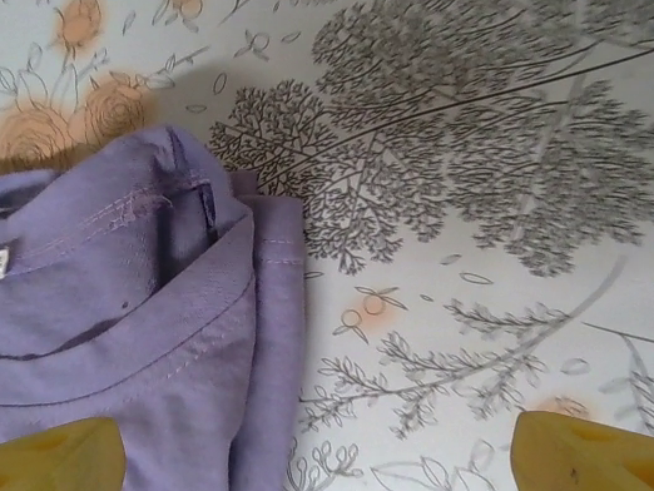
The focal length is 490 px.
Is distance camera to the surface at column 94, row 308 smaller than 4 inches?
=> nope
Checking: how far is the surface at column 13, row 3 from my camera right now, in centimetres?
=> approx. 19.1 centimetres
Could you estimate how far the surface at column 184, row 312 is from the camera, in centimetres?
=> approx. 14.3 centimetres
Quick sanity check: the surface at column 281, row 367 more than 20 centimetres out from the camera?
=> nope
